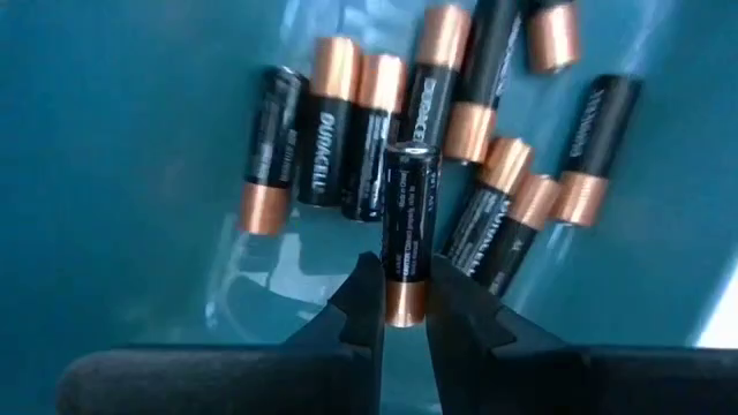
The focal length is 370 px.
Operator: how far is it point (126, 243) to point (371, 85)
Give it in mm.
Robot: Best guess: 86 millimetres.
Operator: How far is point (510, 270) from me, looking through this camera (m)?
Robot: Depth: 0.116 metres.
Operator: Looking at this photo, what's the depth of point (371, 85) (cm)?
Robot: 10.0 centimetres.
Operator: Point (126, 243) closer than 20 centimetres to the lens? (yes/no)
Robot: Yes.
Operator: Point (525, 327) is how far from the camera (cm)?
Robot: Roughly 6.5 centimetres.
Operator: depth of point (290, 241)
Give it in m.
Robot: Point (290, 241) sits about 0.116 metres away.
